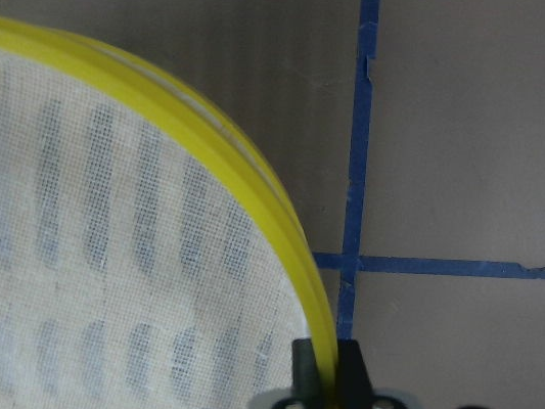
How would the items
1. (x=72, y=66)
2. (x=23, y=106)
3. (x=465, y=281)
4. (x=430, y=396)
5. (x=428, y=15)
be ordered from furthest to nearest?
(x=430, y=396), (x=465, y=281), (x=428, y=15), (x=23, y=106), (x=72, y=66)

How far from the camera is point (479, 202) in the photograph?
0.272 metres

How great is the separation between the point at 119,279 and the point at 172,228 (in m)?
0.027

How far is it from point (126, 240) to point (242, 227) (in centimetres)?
4.0

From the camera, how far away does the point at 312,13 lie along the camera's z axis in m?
0.250

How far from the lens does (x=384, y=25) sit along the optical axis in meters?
0.250

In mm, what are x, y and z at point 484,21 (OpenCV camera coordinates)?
(113, -97, 248)

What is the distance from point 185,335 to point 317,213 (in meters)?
0.129

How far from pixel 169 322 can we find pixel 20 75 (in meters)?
0.092

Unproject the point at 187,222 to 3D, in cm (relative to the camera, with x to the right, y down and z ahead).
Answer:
(-2.8, 0.6, 15.7)

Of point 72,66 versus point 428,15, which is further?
point 428,15

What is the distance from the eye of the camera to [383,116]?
10.31 inches

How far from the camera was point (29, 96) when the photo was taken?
5.81 inches

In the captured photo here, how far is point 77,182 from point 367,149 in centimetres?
16.3

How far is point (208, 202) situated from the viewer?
0.154 m

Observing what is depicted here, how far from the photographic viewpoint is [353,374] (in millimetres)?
133

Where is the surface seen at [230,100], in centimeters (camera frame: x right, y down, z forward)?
(-2.3, -5.7, 26.3)

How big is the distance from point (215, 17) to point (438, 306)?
211 mm

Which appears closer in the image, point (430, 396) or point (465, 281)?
point (465, 281)

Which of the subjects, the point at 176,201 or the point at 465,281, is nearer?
the point at 176,201

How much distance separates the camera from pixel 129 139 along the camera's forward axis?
150 millimetres

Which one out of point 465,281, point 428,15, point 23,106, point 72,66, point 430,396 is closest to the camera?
point 72,66

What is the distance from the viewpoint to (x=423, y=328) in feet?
0.960
